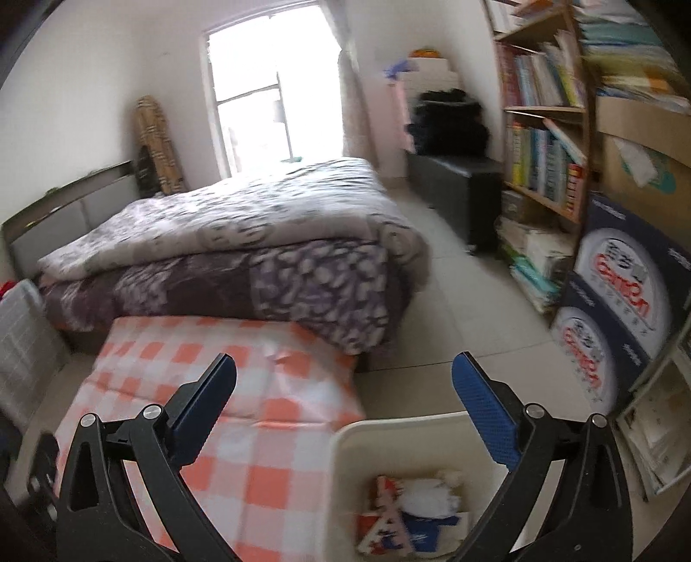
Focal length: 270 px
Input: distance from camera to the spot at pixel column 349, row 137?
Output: 203.0 cm.
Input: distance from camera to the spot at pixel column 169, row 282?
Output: 56.1 cm.
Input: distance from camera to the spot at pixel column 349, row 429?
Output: 29.9 cm.
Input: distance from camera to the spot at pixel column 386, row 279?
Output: 53.5 cm.
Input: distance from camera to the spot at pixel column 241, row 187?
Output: 126.1 cm.
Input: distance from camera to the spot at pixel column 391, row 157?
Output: 221.0 cm.
